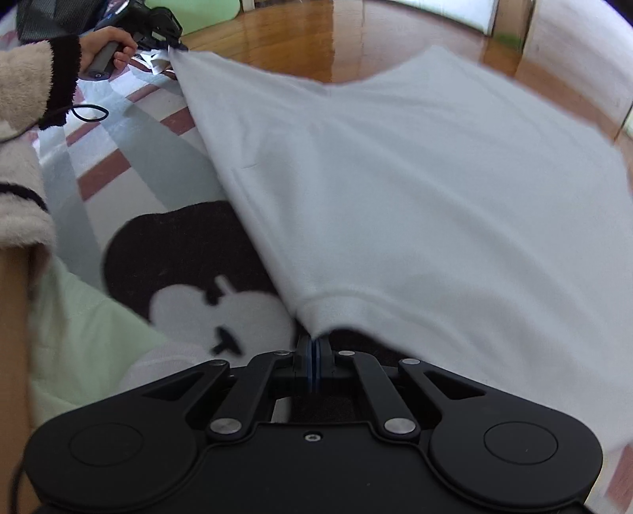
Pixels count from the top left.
How far is the spot at [507, 303] from me, looking through this camera? -> 17.1 cm
How far is the shirt at [415, 190] from me, looking through this camera? -> 22.4 cm
How far is the spot at [421, 229] from me, looking through this camera? -> 20.4 cm
How far is the patterned rug at [131, 154] from me, looking through this camera? -> 27.5 cm
How far is the spot at [221, 242] from me, looking through this camera? -> 20.6 cm
How far is the spot at [316, 152] from me, looking through this camera? -> 25.0 cm
